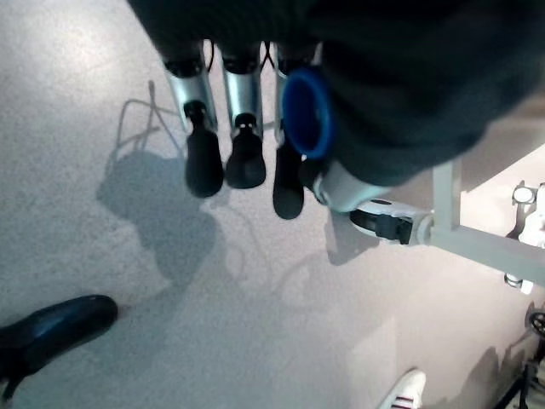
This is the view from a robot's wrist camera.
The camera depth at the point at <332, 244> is 591 mm.
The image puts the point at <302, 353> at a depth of 620 mm.
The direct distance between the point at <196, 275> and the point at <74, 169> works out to 233 mm.
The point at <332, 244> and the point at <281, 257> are 128 mm apart.
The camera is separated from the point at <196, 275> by 464 mm.
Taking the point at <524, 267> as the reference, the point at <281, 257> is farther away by 174 mm.
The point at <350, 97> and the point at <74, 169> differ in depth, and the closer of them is the point at <350, 97>.
